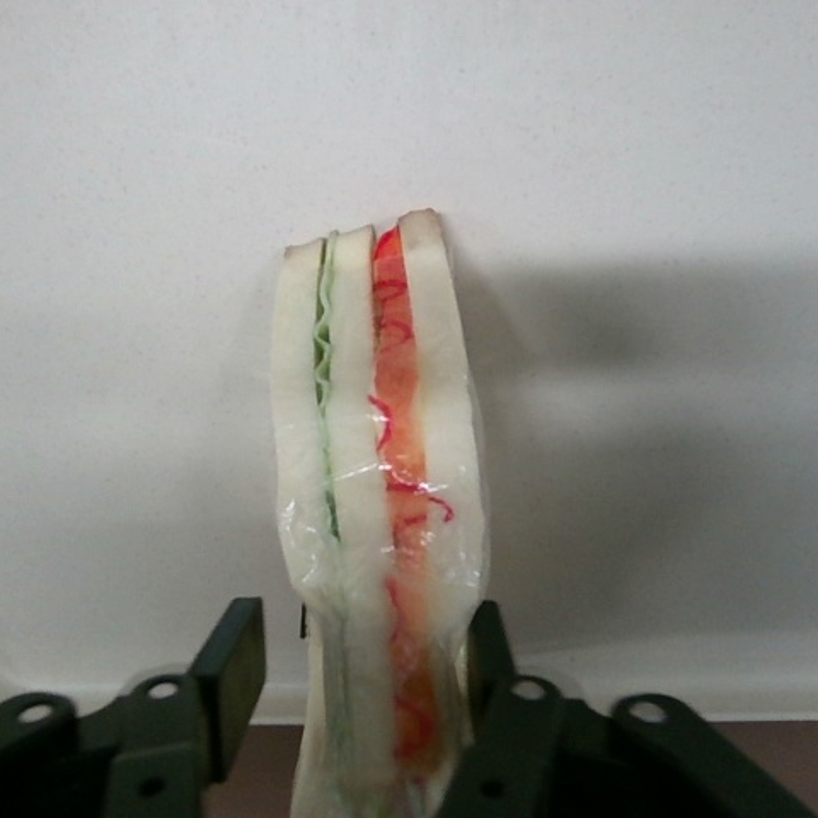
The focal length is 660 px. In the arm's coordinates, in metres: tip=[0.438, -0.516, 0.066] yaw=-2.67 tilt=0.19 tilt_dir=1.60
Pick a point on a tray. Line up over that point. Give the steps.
Tray: at (694, 196)
Spot straight below the gripper: (368, 629)
Error right in the image ≈ 0.086 m
Error up in the image ≈ 0.100 m
Image right, in the arm's axes = (cos(yaw), sin(yaw)) = (cos(-2.67), sin(-2.67)) = (-0.891, -0.454)
Image up, in the arm's axes = (-sin(yaw), cos(yaw)) = (0.454, -0.891)
Move = error right · image right + error up · image up = 0.086 · (-0.891, -0.454) + 0.100 · (0.454, -0.891) = (-0.031, -0.128) m
Target = tip + move = (0.438, -0.516) + (-0.031, -0.128) = (0.407, -0.644) m
Distance to move = √((-0.031)² + (-0.128)²) = 0.132 m
Lined up to begin with (within 0.02 m)? 0.132 ≥ 0.02, so no
